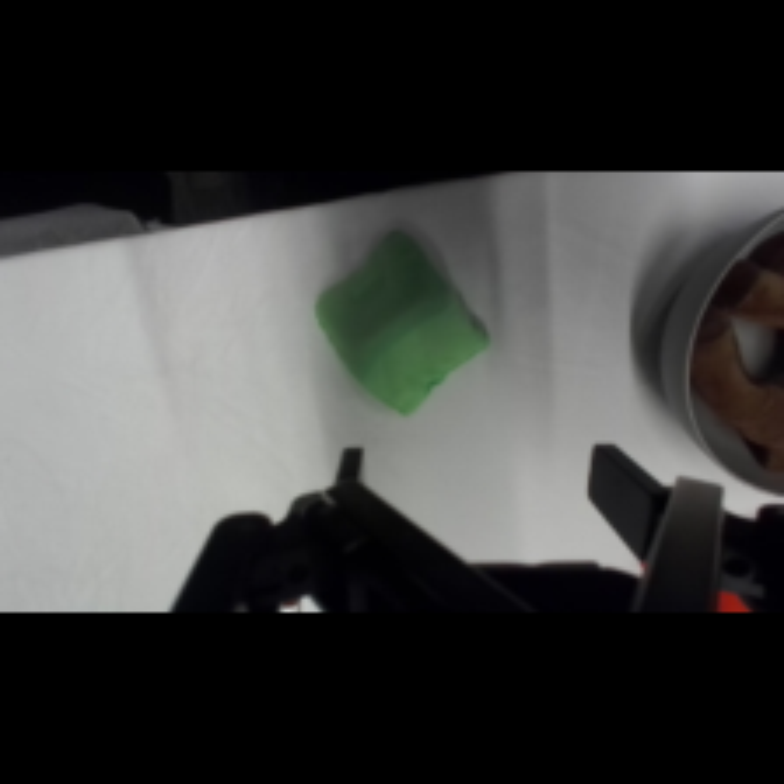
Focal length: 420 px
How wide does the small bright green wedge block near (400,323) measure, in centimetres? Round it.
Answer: 8
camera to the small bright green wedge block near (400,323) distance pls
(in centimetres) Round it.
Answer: 26
